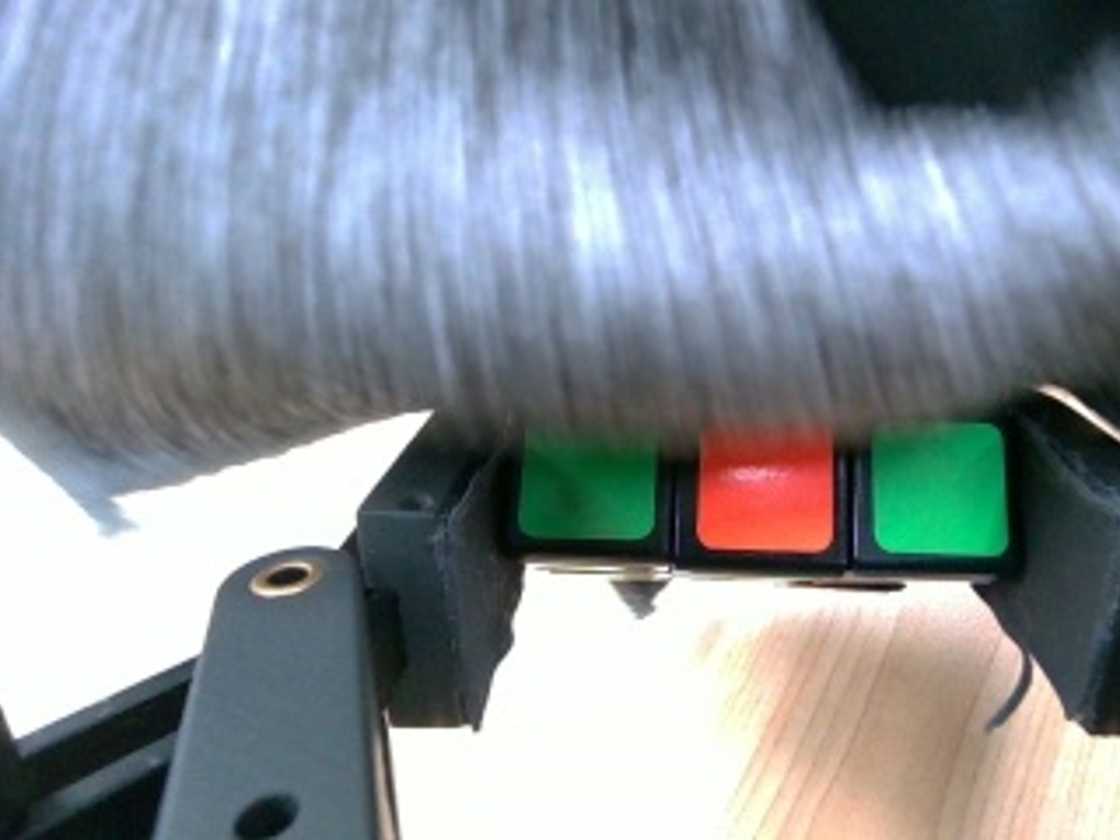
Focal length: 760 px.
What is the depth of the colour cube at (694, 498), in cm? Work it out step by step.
Physical size ≈ 5.7 cm
Endpoints: (509, 498), (1013, 498)
Apparent size = 1013 − 509 = 504 px
Distance from the camera = focal length × physical size ÷ apparent size = 760 × 5.7 ÷ 504 = 8.6 cm
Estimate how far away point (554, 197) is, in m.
0.08
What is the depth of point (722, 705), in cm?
16.9
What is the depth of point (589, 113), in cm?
7.6
